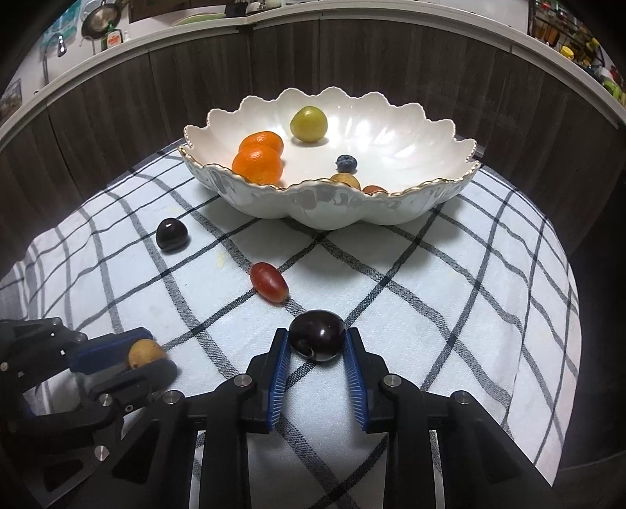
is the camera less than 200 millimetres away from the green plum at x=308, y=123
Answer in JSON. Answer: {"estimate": false}
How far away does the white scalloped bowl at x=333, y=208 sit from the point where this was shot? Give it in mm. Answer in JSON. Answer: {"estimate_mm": 124}
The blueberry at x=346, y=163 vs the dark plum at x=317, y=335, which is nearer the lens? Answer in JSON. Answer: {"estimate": "dark plum"}
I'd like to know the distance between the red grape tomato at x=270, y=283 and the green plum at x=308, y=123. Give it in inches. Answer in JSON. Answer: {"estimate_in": 8.3}
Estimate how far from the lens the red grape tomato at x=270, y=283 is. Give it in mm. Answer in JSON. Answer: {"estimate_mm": 140}
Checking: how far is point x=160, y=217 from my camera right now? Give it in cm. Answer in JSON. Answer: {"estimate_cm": 20.1}
